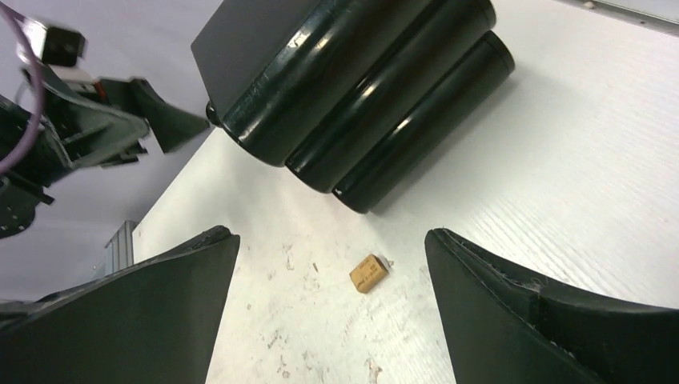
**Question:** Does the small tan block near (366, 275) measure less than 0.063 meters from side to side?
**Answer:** Yep

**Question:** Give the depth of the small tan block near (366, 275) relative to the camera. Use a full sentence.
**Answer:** In this image, the depth of the small tan block near (366, 275) is roughly 32.7 centimeters.

